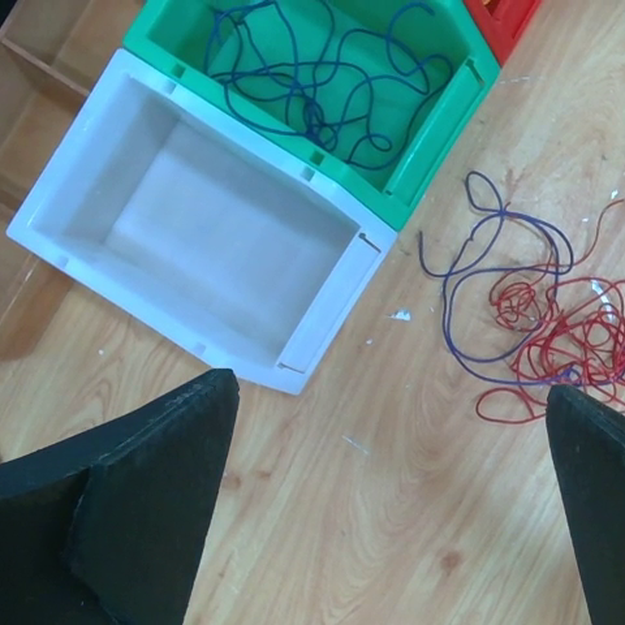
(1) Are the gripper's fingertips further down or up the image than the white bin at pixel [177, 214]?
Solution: Down
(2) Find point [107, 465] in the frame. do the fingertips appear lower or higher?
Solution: Higher
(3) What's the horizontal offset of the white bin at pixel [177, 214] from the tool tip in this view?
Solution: Left: 14.8 cm
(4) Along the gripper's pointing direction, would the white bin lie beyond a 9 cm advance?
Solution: Yes
